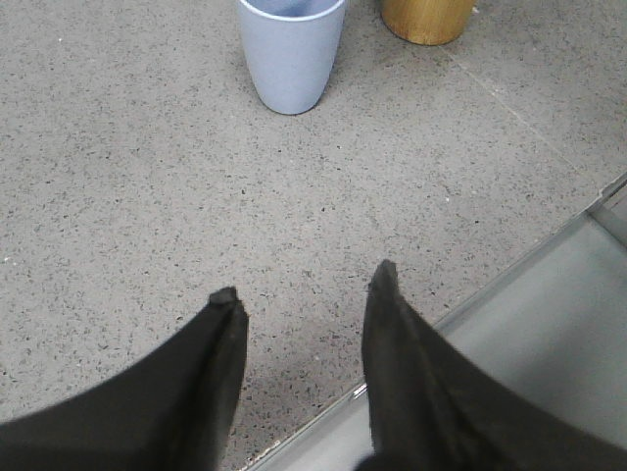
[request] What's nearer the camera in this picture, the point at (x=310, y=293) or the point at (x=297, y=99)?
[reply] The point at (x=310, y=293)
[request] What's the distance to the point at (x=447, y=101) from the camera position?
[reply] 16.4 inches
[request] Judging by depth only, is the point at (x=159, y=428) nearer to the viewer than the point at (x=464, y=281)?
[reply] Yes
[request] I'm trying to tell which is farther from the camera, the point at (x=156, y=244) or the point at (x=4, y=392).
[reply] The point at (x=156, y=244)
